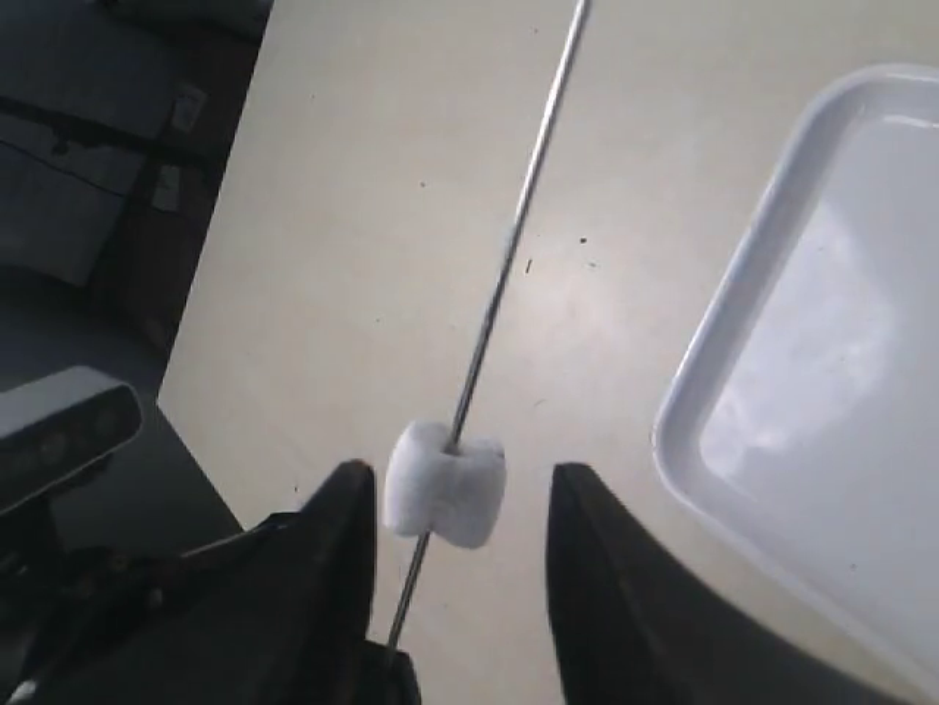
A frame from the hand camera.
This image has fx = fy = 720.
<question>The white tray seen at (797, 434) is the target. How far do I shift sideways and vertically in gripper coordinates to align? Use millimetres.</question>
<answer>right 132 millimetres, then down 70 millimetres</answer>
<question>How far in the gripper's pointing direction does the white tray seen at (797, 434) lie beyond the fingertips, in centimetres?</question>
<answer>15.1 centimetres</answer>
